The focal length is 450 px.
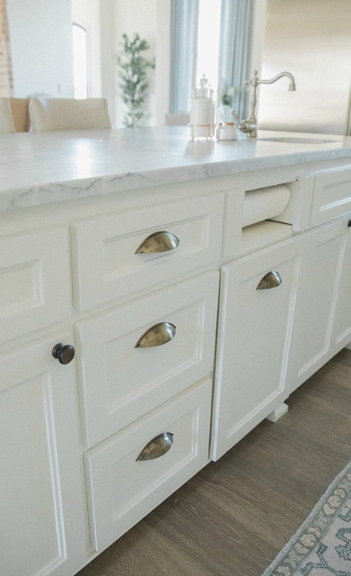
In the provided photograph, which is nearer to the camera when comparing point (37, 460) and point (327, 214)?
point (37, 460)

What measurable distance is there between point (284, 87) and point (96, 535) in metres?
3.03

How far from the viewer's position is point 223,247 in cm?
101

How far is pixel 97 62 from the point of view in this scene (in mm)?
6165

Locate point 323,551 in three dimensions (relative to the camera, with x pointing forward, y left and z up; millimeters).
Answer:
(1070, -349, -621)

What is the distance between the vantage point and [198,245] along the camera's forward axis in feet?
3.12

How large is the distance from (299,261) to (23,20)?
432cm

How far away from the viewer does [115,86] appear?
6.26 m

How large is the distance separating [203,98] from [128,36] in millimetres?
5160

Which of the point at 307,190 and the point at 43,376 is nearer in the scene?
the point at 43,376

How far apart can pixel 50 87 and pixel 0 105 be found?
11.1ft

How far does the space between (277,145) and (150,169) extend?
777 millimetres

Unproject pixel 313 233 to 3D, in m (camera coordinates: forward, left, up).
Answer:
(1.34, -0.41, 0.16)

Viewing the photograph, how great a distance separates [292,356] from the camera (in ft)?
4.75

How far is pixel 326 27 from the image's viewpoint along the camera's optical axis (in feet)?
9.19

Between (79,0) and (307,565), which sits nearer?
(307,565)

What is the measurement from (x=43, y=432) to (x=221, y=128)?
1164 millimetres

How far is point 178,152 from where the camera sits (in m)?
1.07

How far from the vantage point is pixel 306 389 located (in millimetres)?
1741

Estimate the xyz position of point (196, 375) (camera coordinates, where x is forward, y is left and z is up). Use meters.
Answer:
(1.07, -0.05, -0.21)

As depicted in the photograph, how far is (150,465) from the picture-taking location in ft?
3.38

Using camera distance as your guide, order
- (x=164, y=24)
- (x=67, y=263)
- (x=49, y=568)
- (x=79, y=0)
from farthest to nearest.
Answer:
(x=79, y=0) > (x=164, y=24) > (x=49, y=568) > (x=67, y=263)

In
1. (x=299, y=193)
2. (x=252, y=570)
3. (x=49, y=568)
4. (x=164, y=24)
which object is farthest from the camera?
(x=164, y=24)
